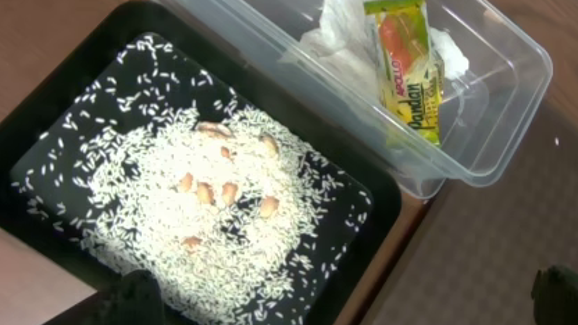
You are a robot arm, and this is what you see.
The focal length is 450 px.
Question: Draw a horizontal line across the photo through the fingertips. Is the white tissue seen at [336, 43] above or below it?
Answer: above

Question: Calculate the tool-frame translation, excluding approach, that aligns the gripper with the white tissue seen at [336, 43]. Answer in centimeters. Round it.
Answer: left by 1 cm and down by 3 cm

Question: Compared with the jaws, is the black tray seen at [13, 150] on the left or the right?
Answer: left

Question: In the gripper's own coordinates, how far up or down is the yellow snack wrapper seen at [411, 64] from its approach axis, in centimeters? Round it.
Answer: down by 5 cm

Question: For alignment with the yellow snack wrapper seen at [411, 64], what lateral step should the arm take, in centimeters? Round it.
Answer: right by 6 cm

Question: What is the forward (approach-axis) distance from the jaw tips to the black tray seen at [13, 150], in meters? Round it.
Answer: 0.22 m

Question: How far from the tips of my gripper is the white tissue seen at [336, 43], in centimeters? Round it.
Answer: 33 cm

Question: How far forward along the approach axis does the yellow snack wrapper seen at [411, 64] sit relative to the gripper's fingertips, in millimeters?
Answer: 311 mm

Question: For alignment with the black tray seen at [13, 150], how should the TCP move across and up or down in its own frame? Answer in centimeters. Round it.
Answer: left by 24 cm and down by 8 cm

